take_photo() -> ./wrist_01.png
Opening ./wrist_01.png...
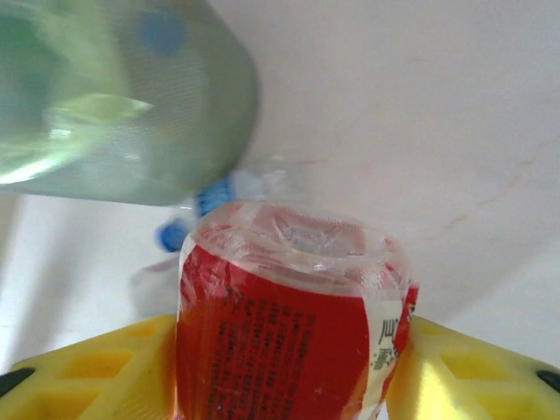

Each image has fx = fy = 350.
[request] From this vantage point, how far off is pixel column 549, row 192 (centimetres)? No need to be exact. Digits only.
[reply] 23
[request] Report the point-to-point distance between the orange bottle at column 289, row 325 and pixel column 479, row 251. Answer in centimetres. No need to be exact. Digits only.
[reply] 23
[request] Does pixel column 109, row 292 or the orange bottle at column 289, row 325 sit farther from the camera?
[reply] pixel column 109, row 292
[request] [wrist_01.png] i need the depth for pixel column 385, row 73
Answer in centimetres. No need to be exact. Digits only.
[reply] 30
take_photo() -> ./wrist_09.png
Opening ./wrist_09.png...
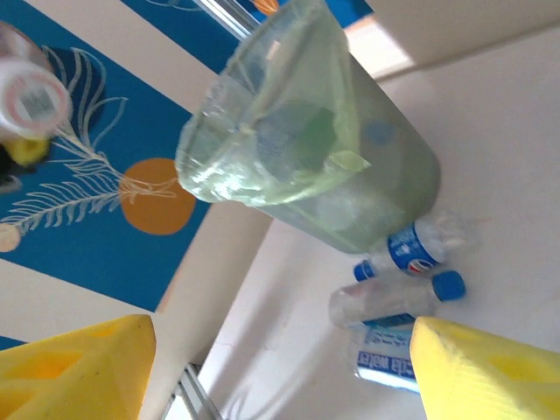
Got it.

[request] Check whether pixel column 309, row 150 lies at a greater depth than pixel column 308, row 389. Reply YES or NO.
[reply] NO.
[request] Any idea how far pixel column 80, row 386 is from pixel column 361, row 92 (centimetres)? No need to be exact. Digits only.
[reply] 37
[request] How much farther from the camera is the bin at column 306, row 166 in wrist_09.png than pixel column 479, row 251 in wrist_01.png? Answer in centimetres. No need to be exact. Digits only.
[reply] 9
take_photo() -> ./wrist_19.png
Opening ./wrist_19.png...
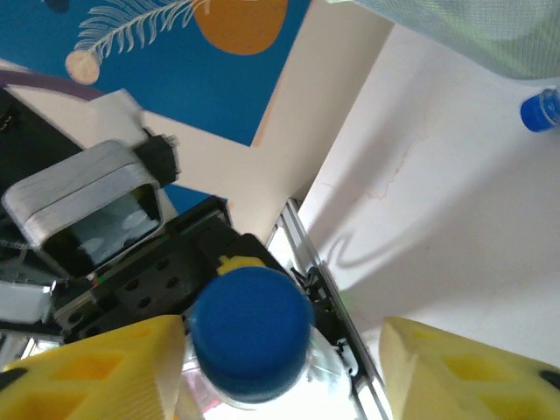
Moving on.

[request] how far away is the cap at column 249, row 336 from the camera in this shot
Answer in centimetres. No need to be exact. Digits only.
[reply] 8
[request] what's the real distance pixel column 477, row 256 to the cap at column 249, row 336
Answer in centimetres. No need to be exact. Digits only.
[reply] 31
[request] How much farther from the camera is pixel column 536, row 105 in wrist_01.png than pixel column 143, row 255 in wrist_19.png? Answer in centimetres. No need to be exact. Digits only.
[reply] 8
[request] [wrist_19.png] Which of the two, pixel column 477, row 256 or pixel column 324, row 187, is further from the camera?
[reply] pixel column 324, row 187
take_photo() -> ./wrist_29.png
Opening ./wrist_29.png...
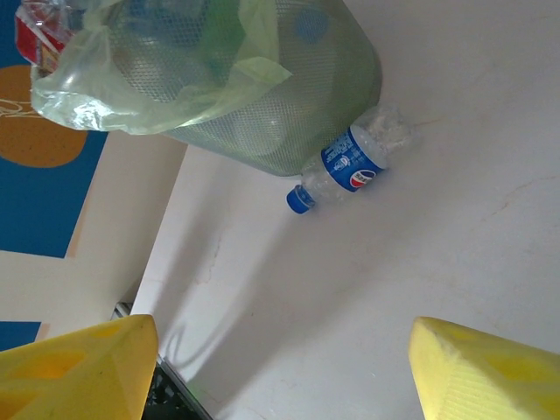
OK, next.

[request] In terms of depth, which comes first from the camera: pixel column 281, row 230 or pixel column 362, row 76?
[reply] pixel column 362, row 76
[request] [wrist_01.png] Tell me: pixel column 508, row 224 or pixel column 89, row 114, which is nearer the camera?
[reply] pixel column 89, row 114
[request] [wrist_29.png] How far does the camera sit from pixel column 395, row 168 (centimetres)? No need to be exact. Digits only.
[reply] 36
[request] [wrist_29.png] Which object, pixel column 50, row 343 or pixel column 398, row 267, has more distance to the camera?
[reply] pixel column 398, row 267
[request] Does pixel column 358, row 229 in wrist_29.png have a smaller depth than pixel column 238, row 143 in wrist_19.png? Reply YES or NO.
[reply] YES.
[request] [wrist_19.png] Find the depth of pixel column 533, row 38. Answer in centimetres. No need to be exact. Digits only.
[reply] 25
